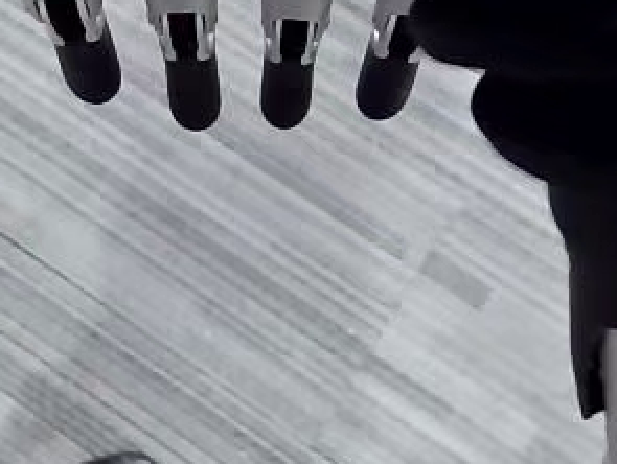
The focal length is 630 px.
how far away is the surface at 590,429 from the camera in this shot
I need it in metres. Around 0.574 m.
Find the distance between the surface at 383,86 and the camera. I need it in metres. Around 0.160 m.
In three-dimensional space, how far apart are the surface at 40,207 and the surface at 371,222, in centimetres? Around 29.9 cm.
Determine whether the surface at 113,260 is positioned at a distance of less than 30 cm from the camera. Nope.
